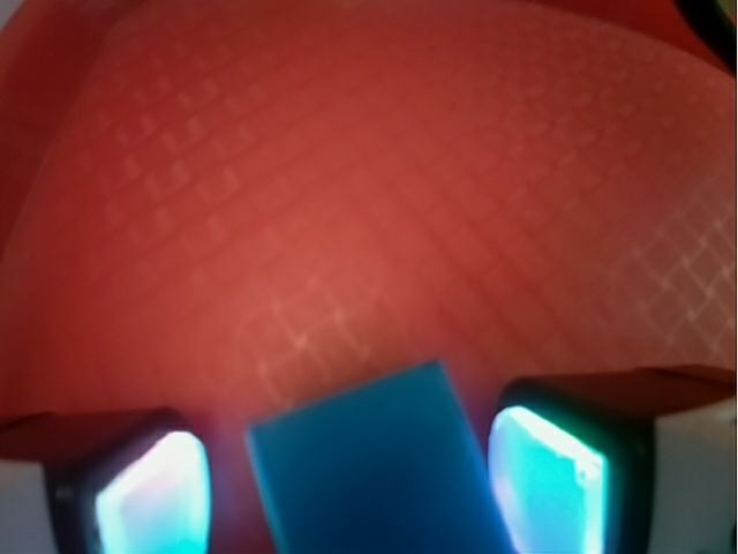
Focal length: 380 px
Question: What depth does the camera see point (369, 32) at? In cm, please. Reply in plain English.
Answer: Point (369, 32) sits 11.4 centimetres from the camera.

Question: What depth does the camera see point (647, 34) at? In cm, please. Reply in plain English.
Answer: Point (647, 34) sits 11.0 centimetres from the camera.

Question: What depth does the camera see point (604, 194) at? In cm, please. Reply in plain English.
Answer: Point (604, 194) sits 9.8 centimetres from the camera.

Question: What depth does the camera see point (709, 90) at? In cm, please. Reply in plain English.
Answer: Point (709, 90) sits 10.6 centimetres from the camera.

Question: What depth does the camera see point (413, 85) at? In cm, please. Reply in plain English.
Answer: Point (413, 85) sits 10.8 centimetres from the camera.

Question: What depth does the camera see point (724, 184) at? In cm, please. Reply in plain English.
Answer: Point (724, 184) sits 9.9 centimetres from the camera.

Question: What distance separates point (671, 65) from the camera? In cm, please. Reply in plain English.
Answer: From where the picture was taken, point (671, 65) is about 10.9 centimetres away.

